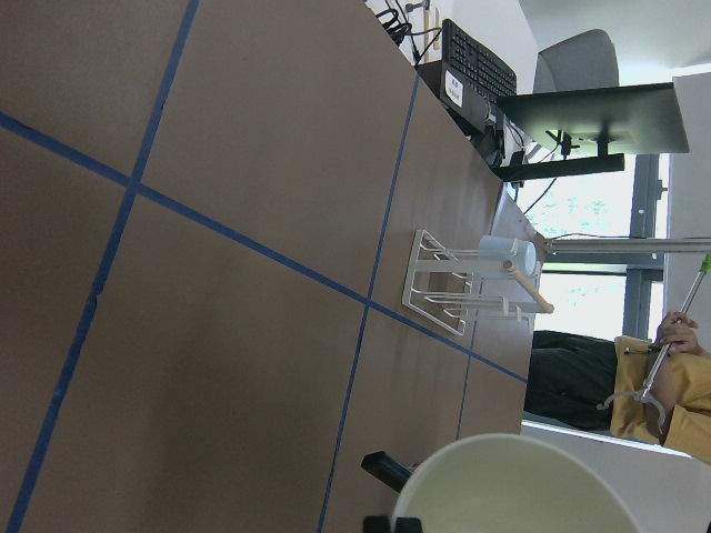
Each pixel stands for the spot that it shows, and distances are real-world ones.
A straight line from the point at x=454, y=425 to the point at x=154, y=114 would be 80.9 cm long.
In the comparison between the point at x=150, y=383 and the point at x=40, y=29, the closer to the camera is the point at x=40, y=29.
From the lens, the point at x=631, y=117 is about 106.8 cm away.
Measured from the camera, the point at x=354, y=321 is 74.2 cm away.
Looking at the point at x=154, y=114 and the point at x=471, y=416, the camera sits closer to the point at x=154, y=114.
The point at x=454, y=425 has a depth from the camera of 102.7 cm.
